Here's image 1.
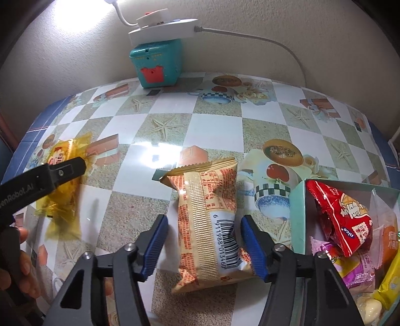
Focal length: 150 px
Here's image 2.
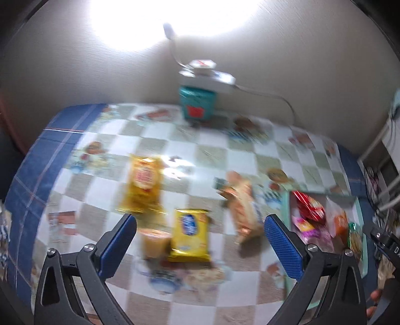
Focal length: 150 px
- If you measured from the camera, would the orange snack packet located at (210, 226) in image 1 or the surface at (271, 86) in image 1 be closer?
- The orange snack packet located at (210, 226) in image 1.
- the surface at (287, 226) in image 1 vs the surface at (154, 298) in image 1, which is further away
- The surface at (287, 226) in image 1.
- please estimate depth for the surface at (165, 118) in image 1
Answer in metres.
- 0.195m.
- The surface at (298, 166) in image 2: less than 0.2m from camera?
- No.
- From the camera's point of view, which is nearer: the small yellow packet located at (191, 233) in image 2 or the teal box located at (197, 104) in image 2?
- The small yellow packet.
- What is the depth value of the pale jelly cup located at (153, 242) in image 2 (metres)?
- 0.187m.
